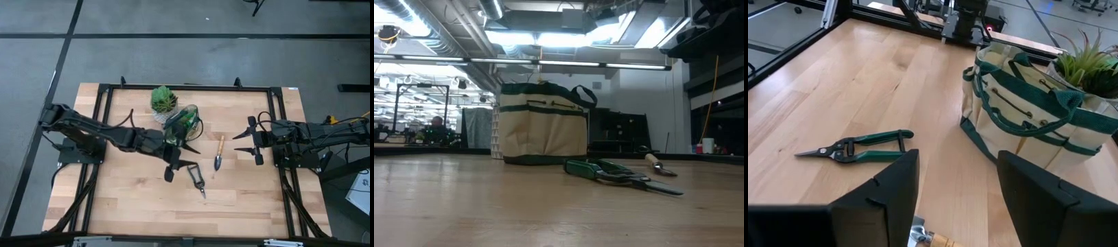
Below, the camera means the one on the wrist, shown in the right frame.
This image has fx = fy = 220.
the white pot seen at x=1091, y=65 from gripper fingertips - 33.4 cm.
